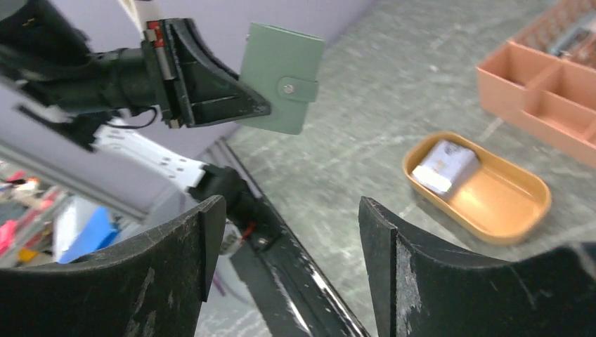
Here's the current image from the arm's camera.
In the left-right direction, how far is the tray seen at x=500, y=203 from the fingers?
Answer:
right by 279 millimeters
camera to the tray seen at x=500, y=203 distance pls
Answer:
422 millimeters
